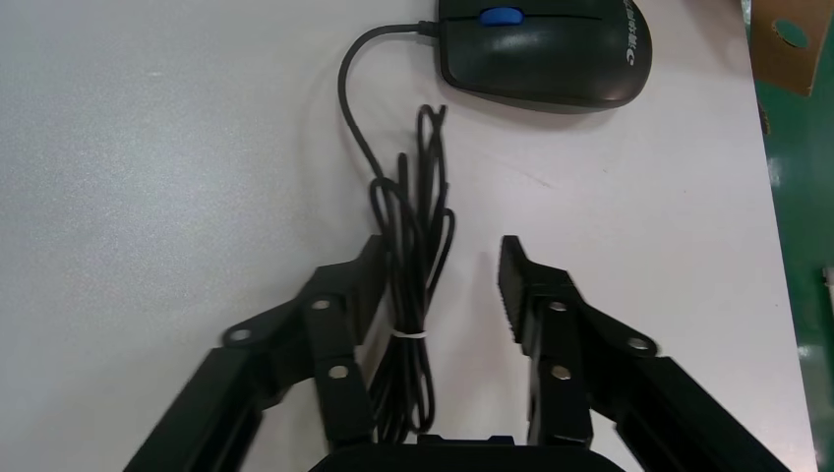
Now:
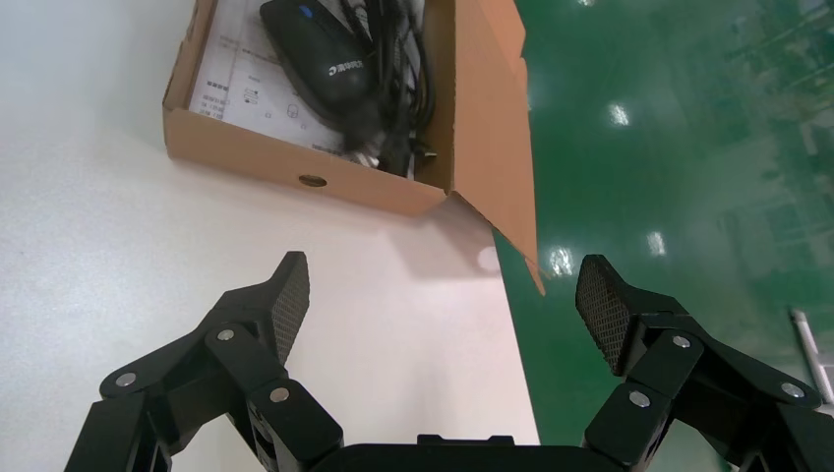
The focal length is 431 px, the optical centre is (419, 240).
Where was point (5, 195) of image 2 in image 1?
out of view
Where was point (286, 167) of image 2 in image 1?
out of view
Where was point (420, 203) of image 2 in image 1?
out of view
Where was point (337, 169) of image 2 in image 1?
out of view
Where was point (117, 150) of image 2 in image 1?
out of view
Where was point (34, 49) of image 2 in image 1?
out of view
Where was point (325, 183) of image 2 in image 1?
out of view
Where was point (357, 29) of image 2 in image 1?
out of view
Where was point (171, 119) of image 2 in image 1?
out of view
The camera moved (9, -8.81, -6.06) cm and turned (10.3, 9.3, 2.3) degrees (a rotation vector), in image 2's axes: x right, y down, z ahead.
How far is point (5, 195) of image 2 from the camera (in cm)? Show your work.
Match in image 1: out of view, so can't triangulate
Estimated depth ≈ 22.9 cm
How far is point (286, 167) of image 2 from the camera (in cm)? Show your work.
Match in image 1: out of view, so can't triangulate
Estimated depth ≈ 27.3 cm
